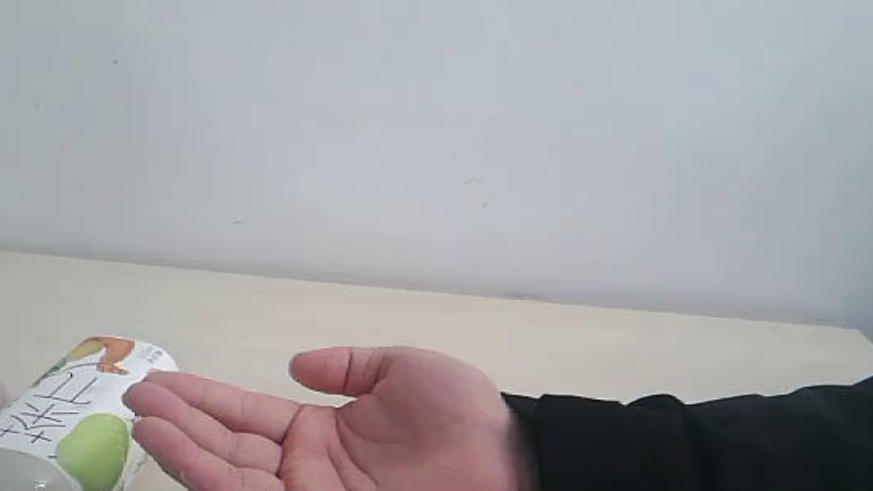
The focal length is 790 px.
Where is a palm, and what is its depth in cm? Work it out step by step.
Position in the image: (426, 442)
Opposite edges: (163, 467), (520, 444)
Span in pixels = √((520 − 163)² + (467 − 444)²) = 358 px
True span ≈ 12.2 cm
Depth = focal length × true span / span in pixels = 790 × 12.2 / 358 = 26.9 cm
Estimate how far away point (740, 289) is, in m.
0.703
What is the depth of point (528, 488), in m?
0.272
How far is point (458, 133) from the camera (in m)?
0.619
